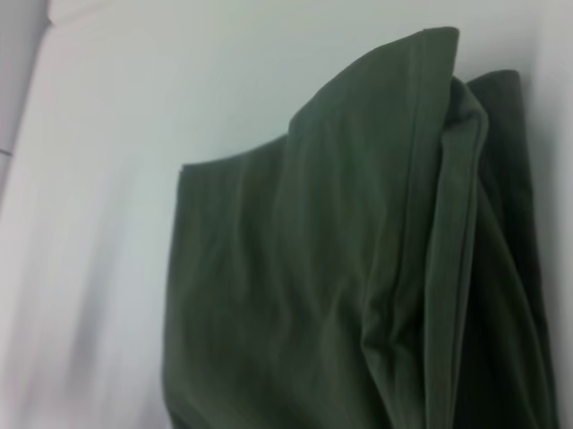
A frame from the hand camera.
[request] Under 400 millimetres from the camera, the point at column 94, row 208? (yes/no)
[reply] No.
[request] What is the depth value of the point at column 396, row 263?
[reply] I'd say 24.6 centimetres.
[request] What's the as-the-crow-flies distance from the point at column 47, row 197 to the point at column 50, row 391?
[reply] Estimated: 22.4 centimetres.
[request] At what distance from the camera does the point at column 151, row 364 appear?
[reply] Approximately 45.1 centimetres.
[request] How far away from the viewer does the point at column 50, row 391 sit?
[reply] Close to 55.3 centimetres.
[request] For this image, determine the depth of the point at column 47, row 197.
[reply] Roughly 64.5 centimetres.
